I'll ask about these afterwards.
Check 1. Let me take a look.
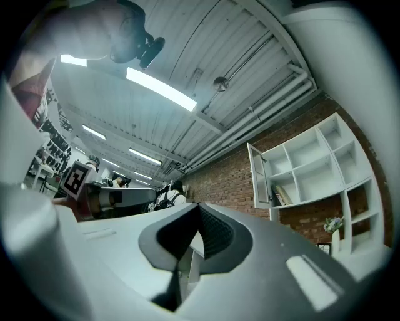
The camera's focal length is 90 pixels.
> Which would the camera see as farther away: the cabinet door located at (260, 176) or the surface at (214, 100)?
The surface at (214, 100).
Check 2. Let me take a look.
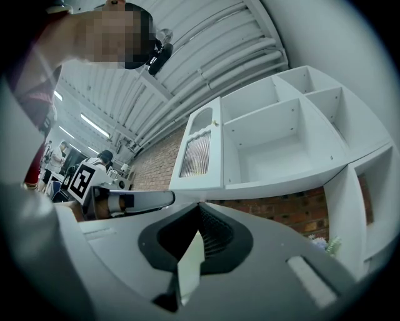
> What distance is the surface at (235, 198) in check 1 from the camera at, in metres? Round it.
Approx. 1.5 metres.
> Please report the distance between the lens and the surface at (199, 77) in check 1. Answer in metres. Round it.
Approx. 1.2 metres.
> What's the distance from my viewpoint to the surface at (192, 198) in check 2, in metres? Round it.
Approx. 0.6 metres.
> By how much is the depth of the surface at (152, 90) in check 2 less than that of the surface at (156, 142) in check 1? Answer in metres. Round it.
1.6 metres.
